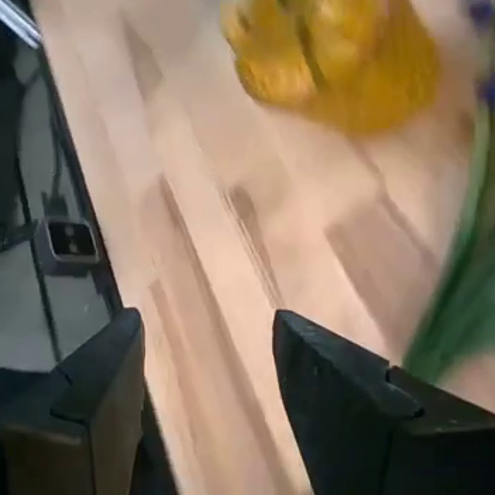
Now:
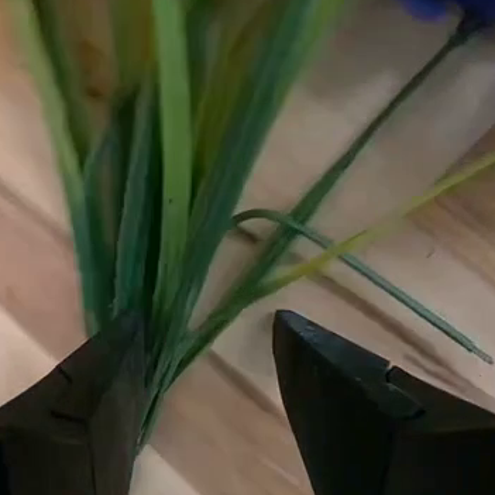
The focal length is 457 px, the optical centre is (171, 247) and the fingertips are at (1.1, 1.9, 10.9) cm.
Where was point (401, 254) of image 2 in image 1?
out of view
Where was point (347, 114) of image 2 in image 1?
out of view
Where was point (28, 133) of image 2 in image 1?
[434, 189]
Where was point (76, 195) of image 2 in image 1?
[463, 235]
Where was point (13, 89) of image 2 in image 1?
[433, 163]
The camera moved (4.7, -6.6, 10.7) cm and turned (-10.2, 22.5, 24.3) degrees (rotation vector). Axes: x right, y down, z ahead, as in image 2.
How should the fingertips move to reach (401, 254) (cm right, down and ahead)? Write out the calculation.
Match in image 1: out of view, so can't triangulate
Depth by eye ~ 9.5 cm
Right of the camera = (x - centre x) * depth / focal length = (401 - 171) * 9.5 / 457 = 4.8 cm
Down from the camera = (y - centre y) * depth / focal length = (254 - 247) * 9.5 / 457 = 0.1 cm
From the fingertips = (right, down, depth) - fingertips = (4.8, 0.1, 9.5) - (1.1, 1.9, 10.9) = (3.7, -1.8, -1.4) cm
If I closed now, would that point be between the fingertips? no
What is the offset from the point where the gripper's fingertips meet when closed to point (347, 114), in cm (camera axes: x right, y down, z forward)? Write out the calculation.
Match in image 1: out of view, so can't triangulate
Depth by eye ~ 9.1 cm
Right of the camera = (x - centre x) * depth / focal length = (347 - 171) * 9.1 / 457 = 3.5 cm
Down from the camera = (y - centre y) * depth / focal length = (114 - 247) * 9.1 / 457 = -2.6 cm
From the fingertips = (right, down, depth) - fingertips = (3.5, -2.6, 9.1) - (1.1, 1.9, 10.9) = (2.4, -4.5, -1.8) cm
If I closed now, would that point be between the fingertips? no
